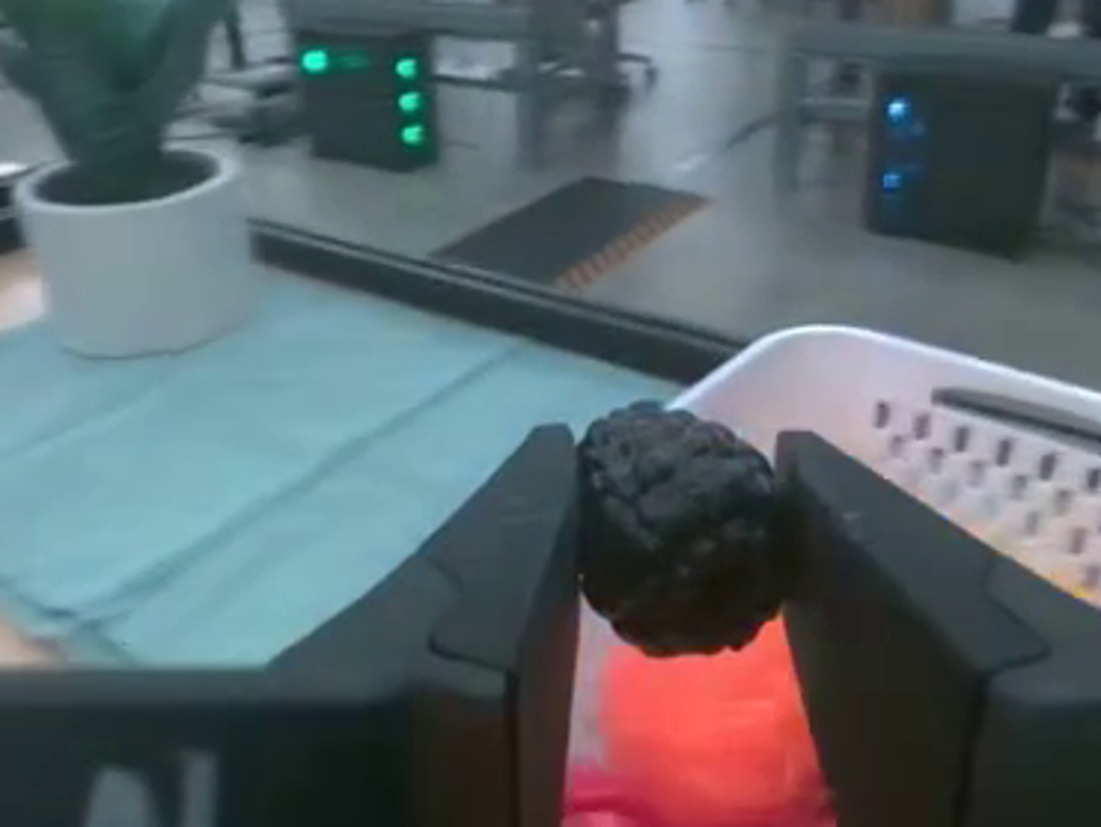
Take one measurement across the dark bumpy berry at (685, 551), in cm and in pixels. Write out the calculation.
True size: about 2.6 cm
Edges: (685, 412), (685, 652)
Size in the image = 652 - 412 = 240 px
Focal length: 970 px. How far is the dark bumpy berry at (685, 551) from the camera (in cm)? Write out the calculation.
Depth = focal length * true size / size in the image = 970 * 2.6 / 240 = 10.5 cm
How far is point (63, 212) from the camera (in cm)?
42.7
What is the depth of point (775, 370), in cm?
27.0
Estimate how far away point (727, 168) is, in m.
3.357
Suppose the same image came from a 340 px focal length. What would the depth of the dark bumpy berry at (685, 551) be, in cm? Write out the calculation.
Depth = focal length * true size / size in the image = 340 * 2.6 / 240 = 3.7 cm
